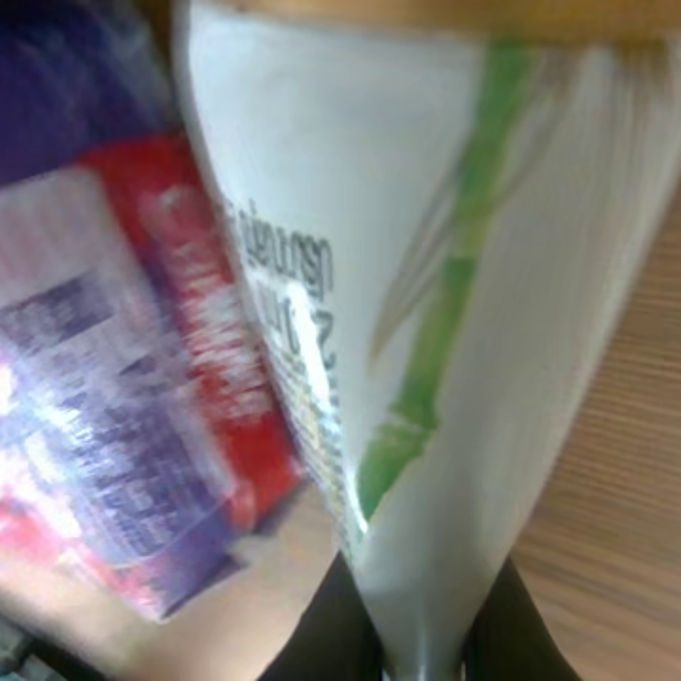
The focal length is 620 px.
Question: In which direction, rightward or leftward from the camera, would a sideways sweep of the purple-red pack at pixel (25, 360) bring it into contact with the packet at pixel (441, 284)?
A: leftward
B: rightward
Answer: B: rightward

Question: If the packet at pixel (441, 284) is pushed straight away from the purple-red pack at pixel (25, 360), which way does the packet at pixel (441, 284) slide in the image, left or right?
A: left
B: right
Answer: B: right

